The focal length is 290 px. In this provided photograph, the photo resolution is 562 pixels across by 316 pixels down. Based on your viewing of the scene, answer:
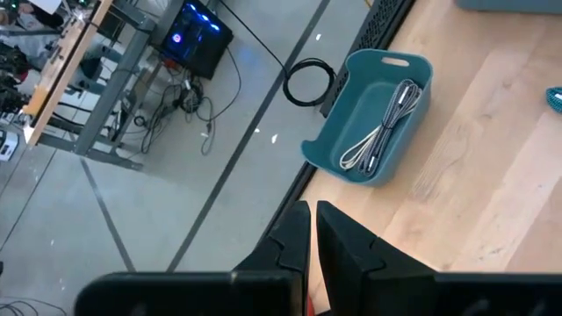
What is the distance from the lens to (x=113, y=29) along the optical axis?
7.416 ft

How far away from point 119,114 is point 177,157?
33.28 inches

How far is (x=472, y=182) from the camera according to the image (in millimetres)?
381

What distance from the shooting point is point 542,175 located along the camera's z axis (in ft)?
1.123

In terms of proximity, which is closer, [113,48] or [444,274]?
[444,274]

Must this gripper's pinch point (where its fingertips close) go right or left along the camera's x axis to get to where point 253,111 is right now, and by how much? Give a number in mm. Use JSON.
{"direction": "left", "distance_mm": 217}

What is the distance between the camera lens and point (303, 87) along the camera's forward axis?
1.710 meters

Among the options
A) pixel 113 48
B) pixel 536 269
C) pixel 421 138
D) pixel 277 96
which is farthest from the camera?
pixel 113 48

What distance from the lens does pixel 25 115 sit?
6.658 ft

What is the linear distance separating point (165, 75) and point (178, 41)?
649 mm

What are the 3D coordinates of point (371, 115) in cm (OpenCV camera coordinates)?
(15.2, -7.9, 49.4)

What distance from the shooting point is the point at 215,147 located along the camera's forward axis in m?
2.088

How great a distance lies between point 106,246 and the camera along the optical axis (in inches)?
100.31

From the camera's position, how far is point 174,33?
2.115m

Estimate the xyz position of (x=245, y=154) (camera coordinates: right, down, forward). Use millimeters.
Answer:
(-250, -39, 1878)

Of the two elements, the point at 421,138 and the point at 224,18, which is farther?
the point at 224,18

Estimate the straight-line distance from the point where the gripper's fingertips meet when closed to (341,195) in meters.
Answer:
0.389

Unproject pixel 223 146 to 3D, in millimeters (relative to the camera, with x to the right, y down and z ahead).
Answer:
(-428, -105, 2037)

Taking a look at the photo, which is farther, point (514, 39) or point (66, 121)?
point (66, 121)

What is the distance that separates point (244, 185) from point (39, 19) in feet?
6.143

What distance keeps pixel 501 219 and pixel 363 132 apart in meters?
0.228

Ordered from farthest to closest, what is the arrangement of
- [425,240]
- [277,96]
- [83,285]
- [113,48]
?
[83,285] → [113,48] → [277,96] → [425,240]

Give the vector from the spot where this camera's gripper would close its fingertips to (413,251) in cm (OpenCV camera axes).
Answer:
(17.2, 10.8, 28.7)

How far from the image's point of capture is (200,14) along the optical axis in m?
2.181

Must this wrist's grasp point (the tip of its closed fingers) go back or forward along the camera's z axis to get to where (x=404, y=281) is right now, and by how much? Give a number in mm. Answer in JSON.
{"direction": "back", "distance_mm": 66}

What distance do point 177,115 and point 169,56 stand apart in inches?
21.03

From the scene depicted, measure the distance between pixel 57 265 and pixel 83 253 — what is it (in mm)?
558
